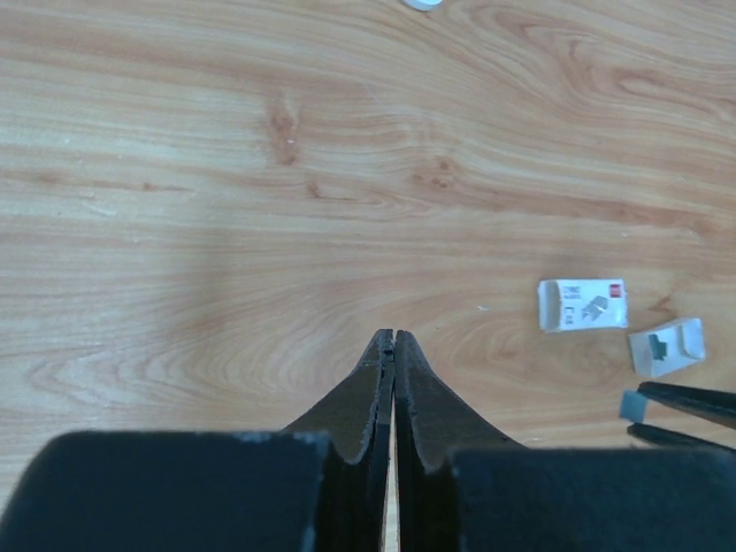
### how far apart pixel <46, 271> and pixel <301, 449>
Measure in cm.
22.2 centimeters

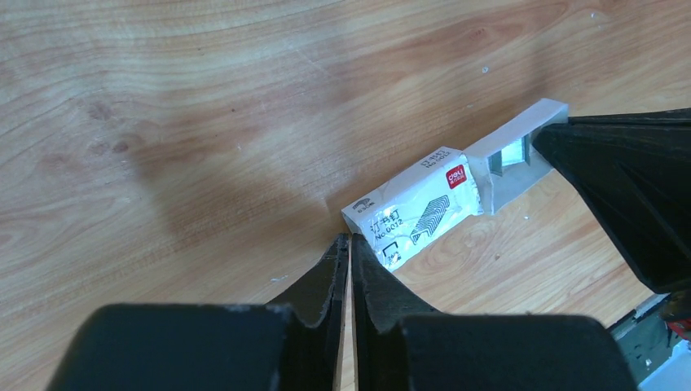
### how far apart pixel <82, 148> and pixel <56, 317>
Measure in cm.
5.8 centimeters

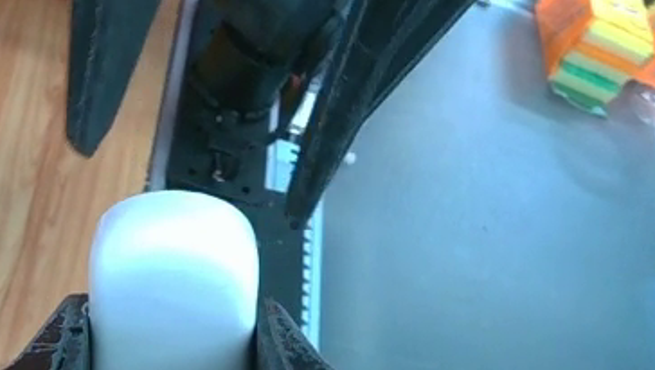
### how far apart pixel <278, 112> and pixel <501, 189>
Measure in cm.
21.4 centimeters

